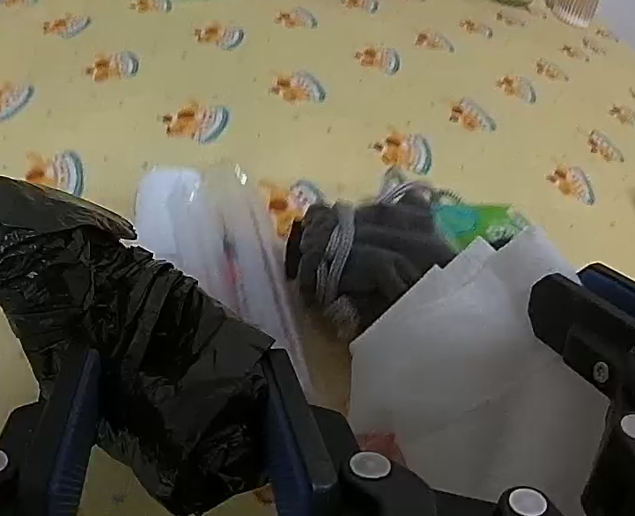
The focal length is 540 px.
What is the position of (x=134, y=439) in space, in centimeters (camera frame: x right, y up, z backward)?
(-3.7, -3.9, -10.5)

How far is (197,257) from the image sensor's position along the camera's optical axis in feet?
0.644

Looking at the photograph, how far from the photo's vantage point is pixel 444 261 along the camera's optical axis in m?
0.197

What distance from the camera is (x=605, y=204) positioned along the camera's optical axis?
311 millimetres

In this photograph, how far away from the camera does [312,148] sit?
285 mm

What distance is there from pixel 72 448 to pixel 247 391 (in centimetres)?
3.7

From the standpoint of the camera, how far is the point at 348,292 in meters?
0.193

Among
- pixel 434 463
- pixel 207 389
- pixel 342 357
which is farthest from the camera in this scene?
pixel 342 357

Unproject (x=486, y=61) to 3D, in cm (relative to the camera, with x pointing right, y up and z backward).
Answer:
(14.9, 15.7, -41.9)

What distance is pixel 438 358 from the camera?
0.490 feet

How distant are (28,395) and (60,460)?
0.343 feet

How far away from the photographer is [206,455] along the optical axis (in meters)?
0.100

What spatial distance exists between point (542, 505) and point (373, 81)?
1.045 feet

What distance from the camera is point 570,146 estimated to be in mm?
350

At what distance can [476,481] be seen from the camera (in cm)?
13.4

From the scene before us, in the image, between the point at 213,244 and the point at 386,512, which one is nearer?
the point at 386,512

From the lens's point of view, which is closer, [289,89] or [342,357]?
[342,357]

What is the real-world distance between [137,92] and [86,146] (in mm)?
61

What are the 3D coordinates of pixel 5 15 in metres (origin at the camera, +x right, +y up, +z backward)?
(-0.236, 0.193, -0.344)

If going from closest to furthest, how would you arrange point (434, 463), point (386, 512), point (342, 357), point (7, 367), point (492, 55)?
point (386, 512) → point (434, 463) → point (7, 367) → point (342, 357) → point (492, 55)

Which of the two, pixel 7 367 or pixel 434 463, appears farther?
pixel 7 367

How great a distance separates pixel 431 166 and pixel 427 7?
276 millimetres

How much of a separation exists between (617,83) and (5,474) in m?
0.575
